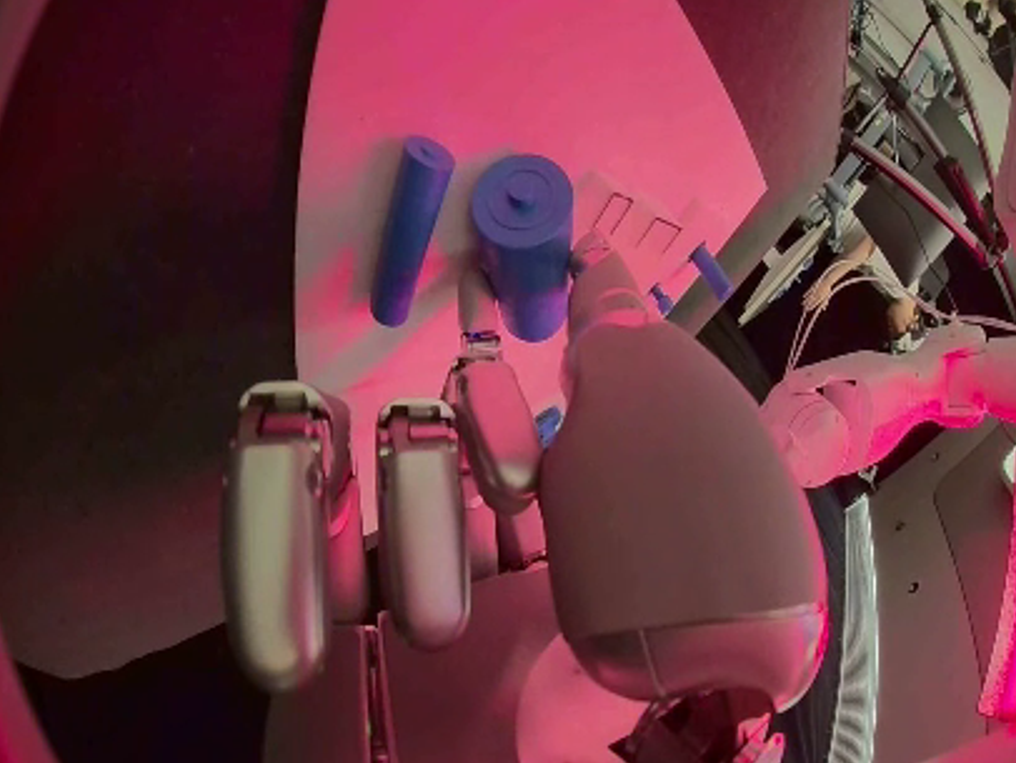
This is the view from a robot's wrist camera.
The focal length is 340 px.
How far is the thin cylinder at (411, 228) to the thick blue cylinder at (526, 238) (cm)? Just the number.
4
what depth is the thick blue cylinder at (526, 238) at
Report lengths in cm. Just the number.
10
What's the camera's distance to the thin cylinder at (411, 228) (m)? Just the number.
0.09
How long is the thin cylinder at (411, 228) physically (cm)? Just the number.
5
